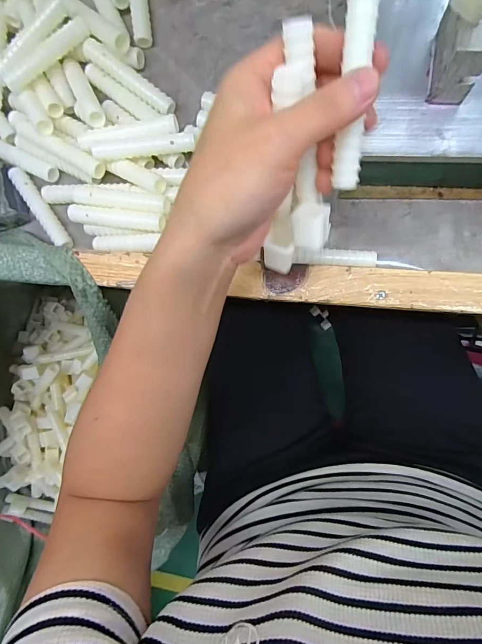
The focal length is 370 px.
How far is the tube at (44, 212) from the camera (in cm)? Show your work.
Endpoints: (12, 167), (67, 247)
Physical size ≈ 8.3 cm
Size in pixels = sqrt((67 - 12)^2 + (247 - 167)^2) = 97 px
Distance from the camera = focal length * physical size / size in pixels = 370 * 8.3 / 97 = 31.7 cm
